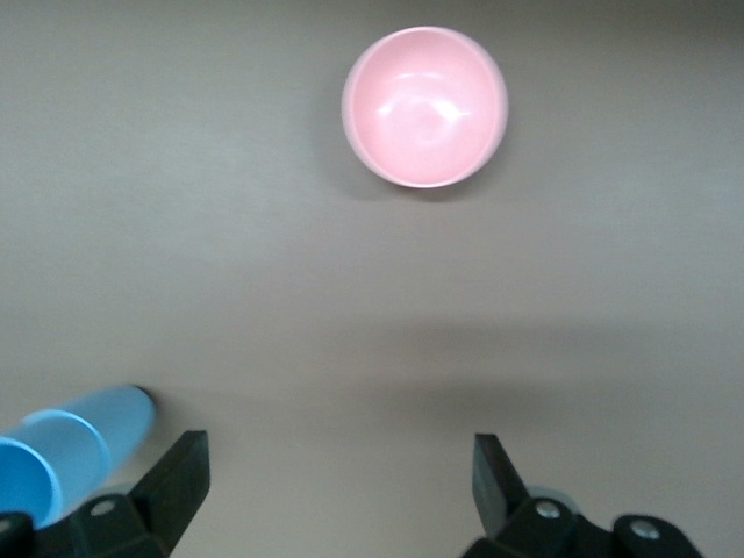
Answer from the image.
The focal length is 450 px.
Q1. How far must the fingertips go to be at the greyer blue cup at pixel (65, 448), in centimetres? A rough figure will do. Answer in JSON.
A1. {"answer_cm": 28}

